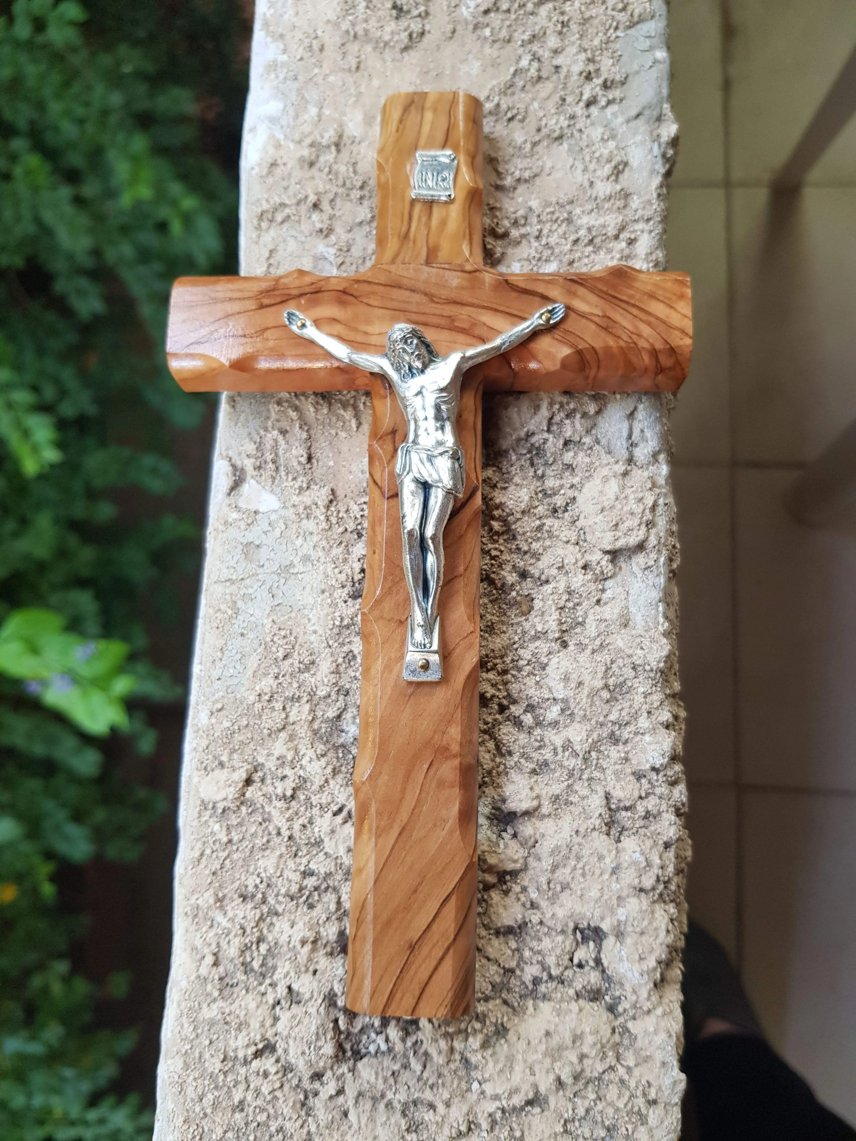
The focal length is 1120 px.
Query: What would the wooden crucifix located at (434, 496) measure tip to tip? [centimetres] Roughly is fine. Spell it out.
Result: Twenty-two centimetres.
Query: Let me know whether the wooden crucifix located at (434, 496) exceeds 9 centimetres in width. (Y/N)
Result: Y.
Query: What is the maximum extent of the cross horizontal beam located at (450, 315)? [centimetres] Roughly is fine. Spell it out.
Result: Thirteen centimetres.
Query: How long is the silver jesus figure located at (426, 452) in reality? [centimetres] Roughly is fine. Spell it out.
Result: Eight centimetres.
